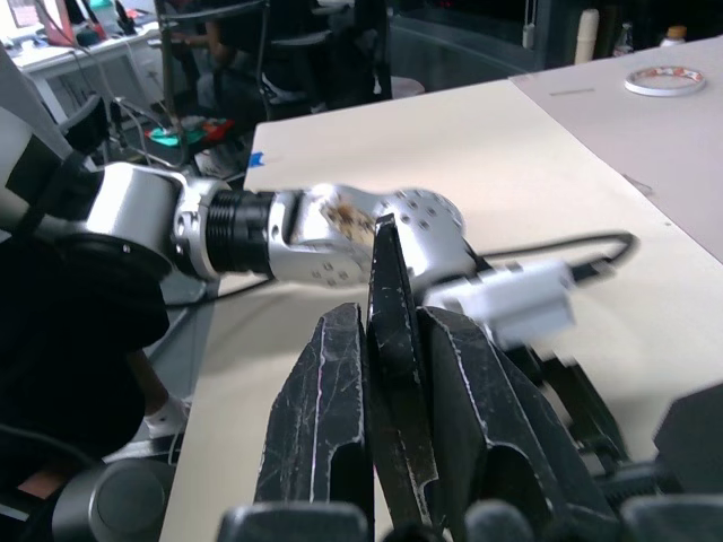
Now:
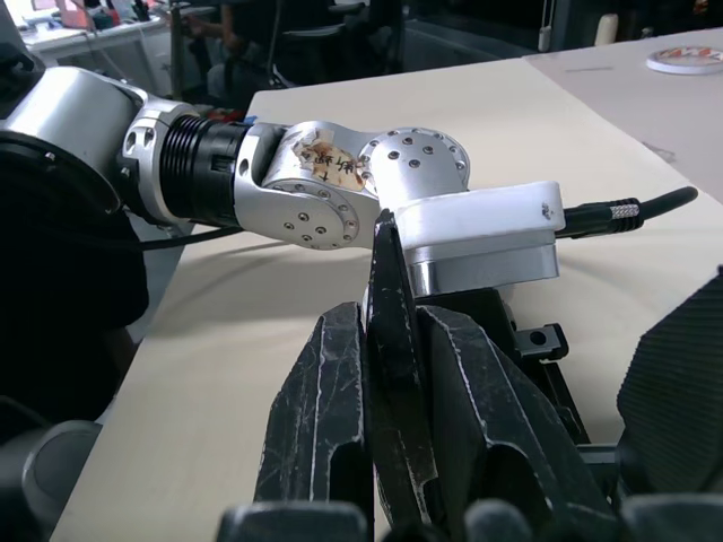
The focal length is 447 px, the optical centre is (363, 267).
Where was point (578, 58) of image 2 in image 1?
[561, 79]
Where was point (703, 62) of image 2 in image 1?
[677, 83]
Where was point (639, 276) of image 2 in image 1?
[621, 318]
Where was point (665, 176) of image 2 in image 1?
[645, 213]
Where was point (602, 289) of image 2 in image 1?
[589, 333]
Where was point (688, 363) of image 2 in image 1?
moved
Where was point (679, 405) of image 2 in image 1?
moved
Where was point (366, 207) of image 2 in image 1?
hidden
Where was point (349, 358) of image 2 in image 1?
on the gripper
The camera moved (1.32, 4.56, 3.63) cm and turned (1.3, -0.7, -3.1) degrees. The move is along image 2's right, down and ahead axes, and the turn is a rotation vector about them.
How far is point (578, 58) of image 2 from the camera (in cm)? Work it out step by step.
Same point in image 1: (561, 79)
Lens distortion: small
Corrected for the turn = (561, 79) rotated by (-1.3, 0.7, 3.1) degrees = (575, 101)
Disparity in y = 101 - 58 = 43 px
Pixels from centre = 101 - 267 = -166 px
Depth = (focal length * move down - pixels from centre * move ahead) / disparity = (447 * 4.56 - (-166) * 3.63) / 43 = (2038.32 - (-602.58)) / 43 = 2640.9 / 43 = 61.4 cm
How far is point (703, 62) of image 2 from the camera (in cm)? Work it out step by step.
Same point in image 1: (677, 83)
Lens distortion: small
Corrected for the turn = (677, 83) rotated by (-1.3, 0.7, 3.1) degrees = (692, 111)
Disparity in y = 111 - 62 = 49 px
Pixels from centre = 111 - 267 = -156 px
Depth = (focal length * move down - pixels from centre * move ahead) / disparity = (447 * 4.56 - (-156) * 3.63) / 49 = (2038.32 - (-566.28)) / 49 = 2604.6 / 49 = 53.2 cm
